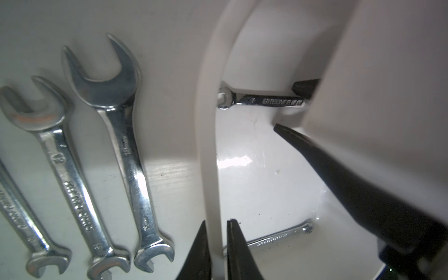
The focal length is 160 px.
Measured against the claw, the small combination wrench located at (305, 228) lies right.
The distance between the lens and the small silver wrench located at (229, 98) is 107 mm.
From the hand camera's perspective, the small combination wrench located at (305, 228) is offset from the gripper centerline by 94 mm down.
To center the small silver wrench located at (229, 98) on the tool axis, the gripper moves 5 mm right and 62 mm up.
